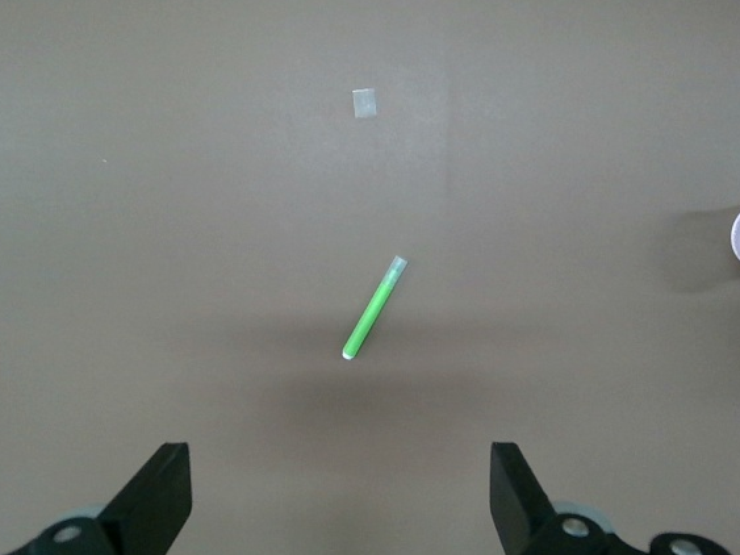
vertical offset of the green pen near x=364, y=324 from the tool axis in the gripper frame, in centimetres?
Move the gripper 4.7 centimetres down.

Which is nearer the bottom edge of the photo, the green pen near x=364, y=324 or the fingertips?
The fingertips are nearer the bottom of the photo than the green pen near x=364, y=324.

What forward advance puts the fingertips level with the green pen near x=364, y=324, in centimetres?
Roughly 41.8 centimetres ahead of the tips.

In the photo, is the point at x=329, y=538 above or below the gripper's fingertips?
In the photo, the point at x=329, y=538 is below the gripper's fingertips.

